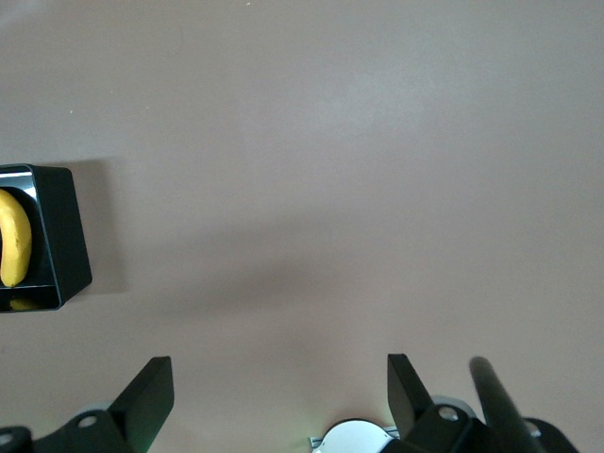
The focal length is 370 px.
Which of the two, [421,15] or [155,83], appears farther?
[155,83]

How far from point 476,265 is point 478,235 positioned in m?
0.056

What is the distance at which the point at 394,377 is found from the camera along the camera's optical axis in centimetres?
13.9

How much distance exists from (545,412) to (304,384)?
0.476m

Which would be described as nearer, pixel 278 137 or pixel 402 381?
pixel 402 381

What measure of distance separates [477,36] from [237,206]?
1.599 ft

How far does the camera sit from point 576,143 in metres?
0.608

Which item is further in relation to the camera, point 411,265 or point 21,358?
point 21,358

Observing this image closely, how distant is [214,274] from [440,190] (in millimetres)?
436

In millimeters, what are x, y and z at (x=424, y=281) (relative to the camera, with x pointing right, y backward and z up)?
(220, -669, -99)

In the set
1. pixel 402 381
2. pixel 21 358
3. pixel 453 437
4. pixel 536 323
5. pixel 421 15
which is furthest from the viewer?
pixel 21 358

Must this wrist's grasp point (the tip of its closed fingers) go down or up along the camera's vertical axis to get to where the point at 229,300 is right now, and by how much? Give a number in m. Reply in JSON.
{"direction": "down", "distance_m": 0.079}

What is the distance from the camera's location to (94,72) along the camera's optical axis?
622 mm

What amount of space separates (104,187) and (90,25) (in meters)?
0.271

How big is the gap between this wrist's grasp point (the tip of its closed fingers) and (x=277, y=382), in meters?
0.616

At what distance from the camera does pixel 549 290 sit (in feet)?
2.169

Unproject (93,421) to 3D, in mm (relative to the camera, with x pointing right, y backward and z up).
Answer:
(-60, -103, -55)

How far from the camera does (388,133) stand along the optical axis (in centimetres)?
62.0

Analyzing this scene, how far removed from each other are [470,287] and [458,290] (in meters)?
0.023

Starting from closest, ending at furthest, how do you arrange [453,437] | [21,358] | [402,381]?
1. [453,437]
2. [402,381]
3. [21,358]

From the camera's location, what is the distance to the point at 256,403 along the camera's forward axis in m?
0.738

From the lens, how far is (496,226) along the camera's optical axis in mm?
643

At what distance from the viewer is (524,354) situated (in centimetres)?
68.8

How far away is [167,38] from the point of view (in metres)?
0.605

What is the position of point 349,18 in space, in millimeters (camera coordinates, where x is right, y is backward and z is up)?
(73, -587, 339)

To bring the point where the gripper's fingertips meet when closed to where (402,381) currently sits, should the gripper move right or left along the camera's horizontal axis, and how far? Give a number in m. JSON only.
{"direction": "right", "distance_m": 0.045}

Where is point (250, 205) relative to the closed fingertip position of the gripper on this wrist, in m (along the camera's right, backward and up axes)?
(-0.086, -0.492, 0.101)
